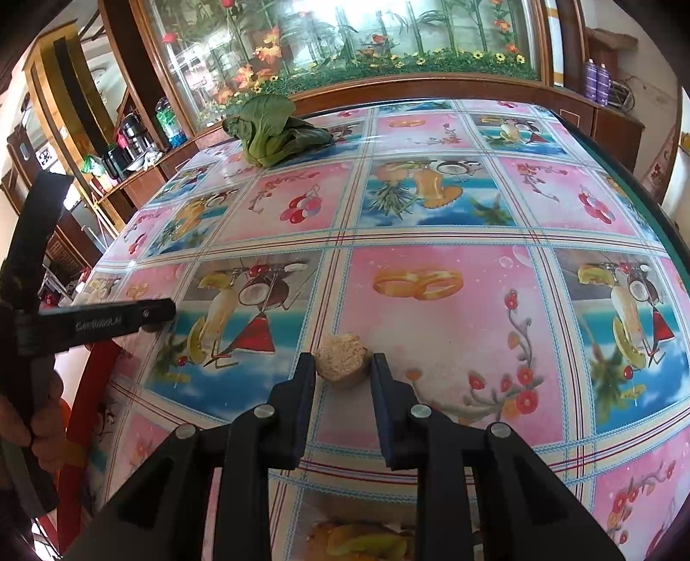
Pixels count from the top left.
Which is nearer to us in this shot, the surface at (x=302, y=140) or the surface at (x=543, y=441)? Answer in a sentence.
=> The surface at (x=543, y=441) is nearer.
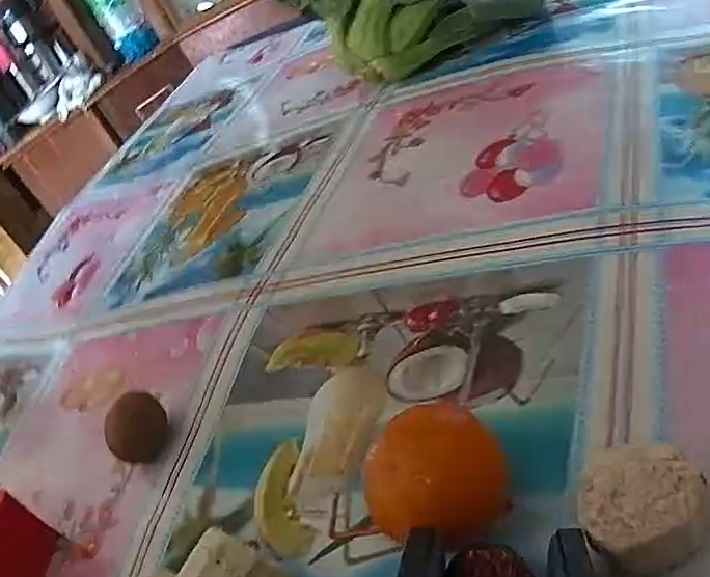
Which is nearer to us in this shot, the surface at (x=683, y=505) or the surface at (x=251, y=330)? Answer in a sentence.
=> The surface at (x=683, y=505) is nearer.
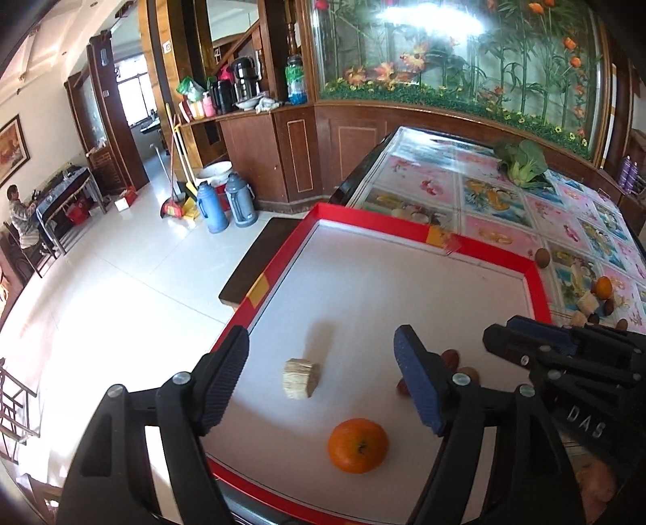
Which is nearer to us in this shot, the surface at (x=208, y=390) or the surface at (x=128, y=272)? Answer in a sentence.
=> The surface at (x=208, y=390) is nearer.
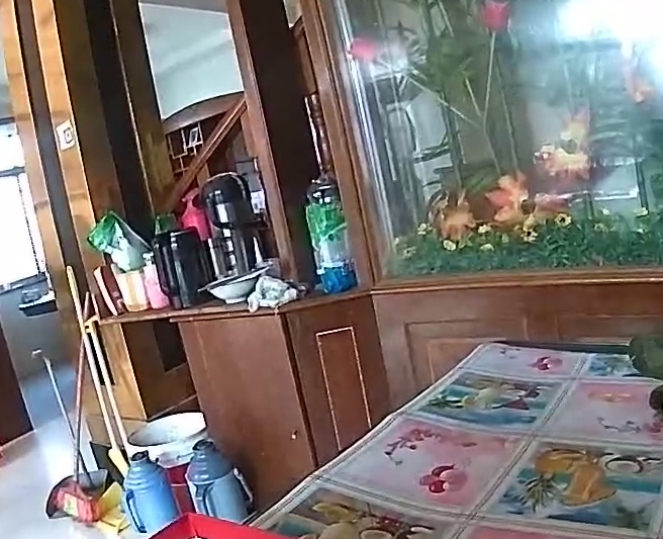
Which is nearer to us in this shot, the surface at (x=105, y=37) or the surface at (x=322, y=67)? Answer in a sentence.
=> The surface at (x=322, y=67) is nearer.
